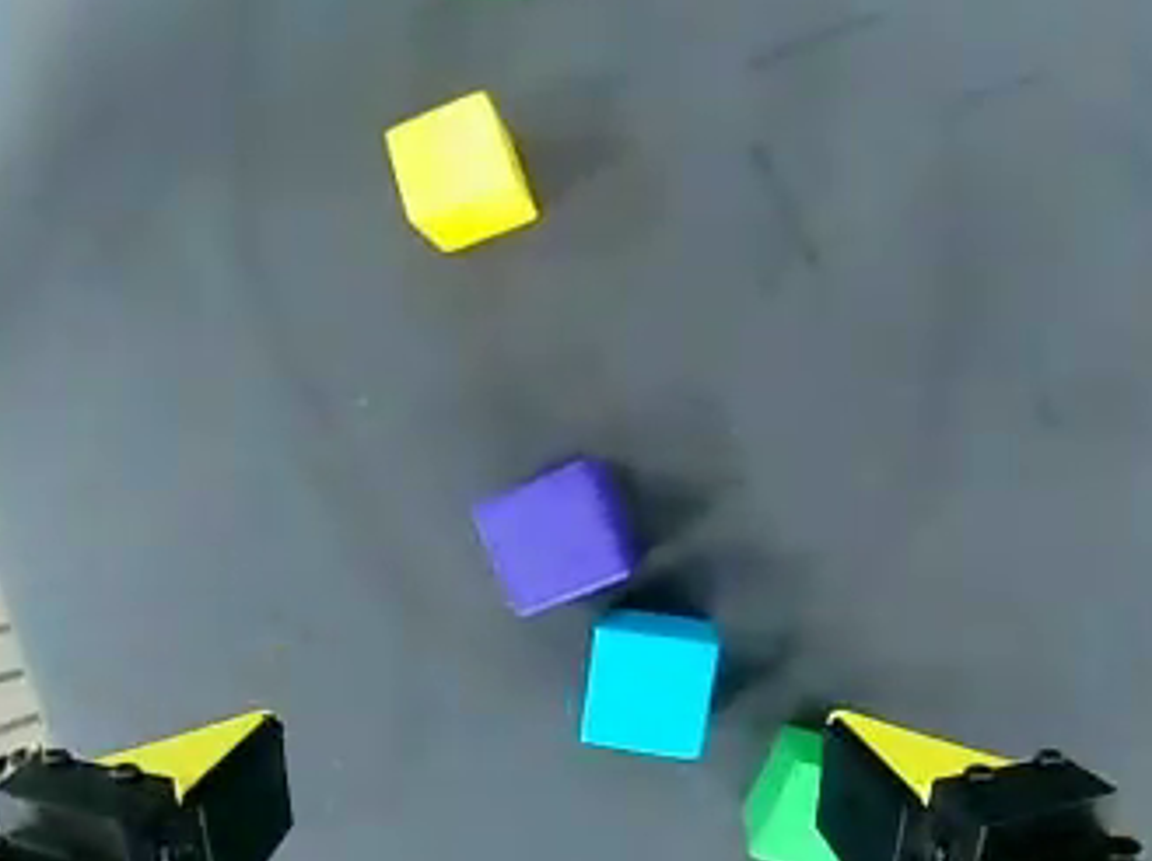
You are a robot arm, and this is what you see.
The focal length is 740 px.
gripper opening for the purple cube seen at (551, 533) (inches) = 1.3
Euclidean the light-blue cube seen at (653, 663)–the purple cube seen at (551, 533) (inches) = 1.5
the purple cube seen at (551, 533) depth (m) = 0.175
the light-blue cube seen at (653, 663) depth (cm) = 17.1
